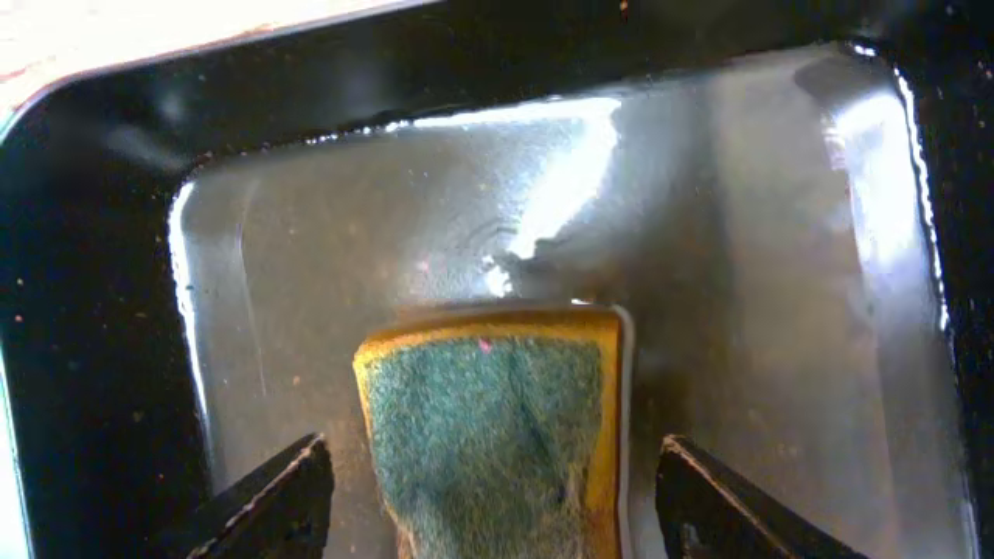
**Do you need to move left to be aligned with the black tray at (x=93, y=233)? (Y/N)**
Y

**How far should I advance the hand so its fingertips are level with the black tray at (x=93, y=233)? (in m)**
roughly 0.029 metres

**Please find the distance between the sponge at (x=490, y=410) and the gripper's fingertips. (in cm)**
roughly 1.4 centimetres

